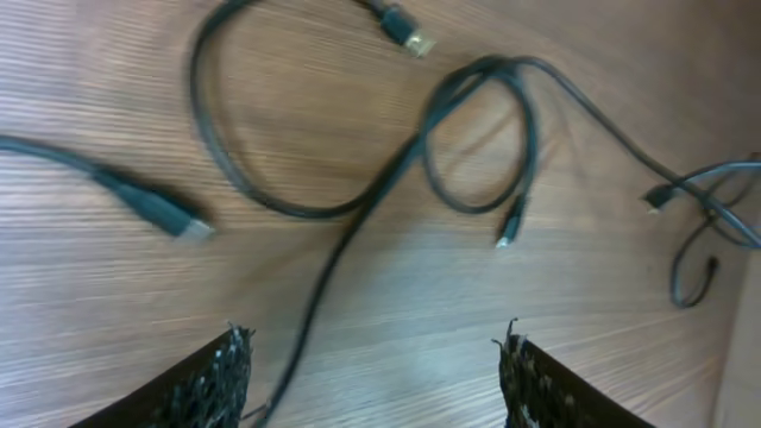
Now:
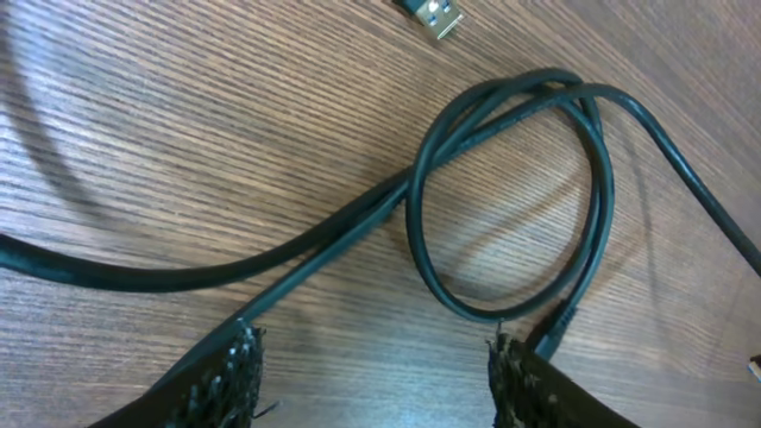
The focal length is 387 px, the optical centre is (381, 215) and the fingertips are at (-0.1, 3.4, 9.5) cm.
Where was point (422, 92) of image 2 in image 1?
[415, 87]
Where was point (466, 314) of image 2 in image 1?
[466, 212]
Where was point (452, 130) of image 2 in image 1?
[435, 106]
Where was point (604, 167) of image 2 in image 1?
[530, 105]
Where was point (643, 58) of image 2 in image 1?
[543, 27]
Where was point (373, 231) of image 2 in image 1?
[404, 174]
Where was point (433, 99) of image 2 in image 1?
[421, 90]
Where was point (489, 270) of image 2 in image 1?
[465, 183]
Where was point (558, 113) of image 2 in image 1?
[496, 80]
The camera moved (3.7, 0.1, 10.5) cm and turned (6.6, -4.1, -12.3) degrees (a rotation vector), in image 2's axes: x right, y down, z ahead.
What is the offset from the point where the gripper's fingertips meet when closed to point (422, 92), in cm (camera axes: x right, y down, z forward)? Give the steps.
Match in image 1: (415, 87)
Lens distortion: small
Without the rotation = (415, 87) rotated by (-6.6, 4.1, 12.3) degrees = (463, 146)
Parallax in y = 146 - 92 = 54 px
Pixels from centre = 146 - 215 = -69 px
Depth = (focal length * move down - pixels from centre * move ahead) / parallax = (387 * 0.1 - (-69) * 10.5) / 54 = (38.7 - (-724.5)) / 54 = 763.2 / 54 = 14.1 cm
Right of the camera = (x - centre x) * depth / focal length = (422 - 381) * 14.1 / 387 = 1.5 cm
Down from the camera = (y - centre y) * depth / focal length = (92 - 215) * 14.1 / 387 = -4.5 cm
Offset = (right, down, depth) - fingertips = (1.5, -4.5, 14.1) - (-0.1, 3.4, 9.5) = (1.6, -7.9, 4.6) cm
Would closing now pinch that exact spot? no
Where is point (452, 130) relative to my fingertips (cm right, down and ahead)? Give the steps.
Match in image 1: (435, 106)
Lens distortion: small
Without the rotation = (435, 106) rotated by (-6.6, 4.1, 12.3) degrees = (479, 168)
Parallax in y = 168 - 130 = 38 px
Pixels from centre = 168 - 215 = -47 px
Depth = (focal length * move down - pixels from centre * move ahead) / parallax = (387 * 0.1 - (-47) * 10.5) / 38 = (38.7 - (-493.5)) / 38 = 532.2 / 38 = 14.0 cm
Right of the camera = (x - centre x) * depth / focal length = (452 - 381) * 14.0 / 387 = 2.6 cm
Down from the camera = (y - centre y) * depth / focal length = (130 - 215) * 14.0 / 387 = -3.1 cm
Offset = (right, down, depth) - fingertips = (2.6, -3.1, 14.0) - (-0.1, 3.4, 9.5) = (2.7, -6.5, 4.5) cm
Would closing now pinch that exact spot? no
